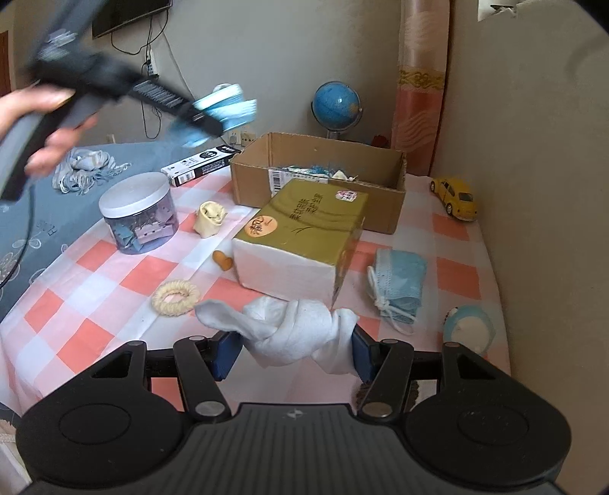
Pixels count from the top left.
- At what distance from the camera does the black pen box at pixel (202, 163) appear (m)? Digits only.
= 0.489
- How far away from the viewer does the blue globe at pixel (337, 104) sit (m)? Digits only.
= 0.986
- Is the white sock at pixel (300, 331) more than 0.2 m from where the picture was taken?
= No
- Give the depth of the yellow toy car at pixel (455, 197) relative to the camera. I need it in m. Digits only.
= 0.377
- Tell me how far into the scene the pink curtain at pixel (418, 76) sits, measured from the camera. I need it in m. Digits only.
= 0.654
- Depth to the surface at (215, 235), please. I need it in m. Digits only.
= 0.347
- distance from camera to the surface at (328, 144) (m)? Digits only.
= 0.425
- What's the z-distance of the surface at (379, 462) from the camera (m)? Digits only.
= 0.041
